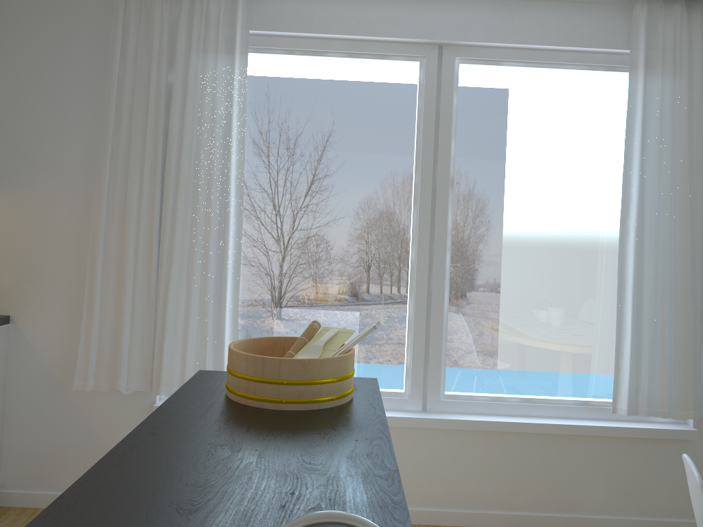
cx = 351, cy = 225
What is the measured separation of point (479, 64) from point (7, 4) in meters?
2.45

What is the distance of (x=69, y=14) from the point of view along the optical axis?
10.2 feet

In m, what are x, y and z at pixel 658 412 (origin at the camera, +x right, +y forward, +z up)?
(1.50, 2.97, -0.92)

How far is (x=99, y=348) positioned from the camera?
2.99 metres

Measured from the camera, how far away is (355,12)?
123 inches

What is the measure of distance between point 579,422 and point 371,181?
63.8 inches

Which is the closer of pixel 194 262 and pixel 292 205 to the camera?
pixel 194 262

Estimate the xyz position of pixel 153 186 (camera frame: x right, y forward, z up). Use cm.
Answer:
(-98, 302, 19)

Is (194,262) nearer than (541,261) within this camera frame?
Yes

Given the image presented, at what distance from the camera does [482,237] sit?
3199mm

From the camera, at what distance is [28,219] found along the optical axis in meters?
3.08

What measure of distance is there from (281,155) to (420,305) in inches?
42.2

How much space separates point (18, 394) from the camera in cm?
306

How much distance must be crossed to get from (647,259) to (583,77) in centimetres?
101

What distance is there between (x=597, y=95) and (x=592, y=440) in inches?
70.4

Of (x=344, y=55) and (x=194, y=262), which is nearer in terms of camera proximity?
(x=194, y=262)

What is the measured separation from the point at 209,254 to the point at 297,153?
0.70m

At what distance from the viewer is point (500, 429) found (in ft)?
9.95

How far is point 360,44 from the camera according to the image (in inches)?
125

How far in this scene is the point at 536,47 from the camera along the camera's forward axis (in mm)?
3157

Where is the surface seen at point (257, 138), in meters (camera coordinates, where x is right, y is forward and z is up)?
(-0.49, 3.20, 0.46)
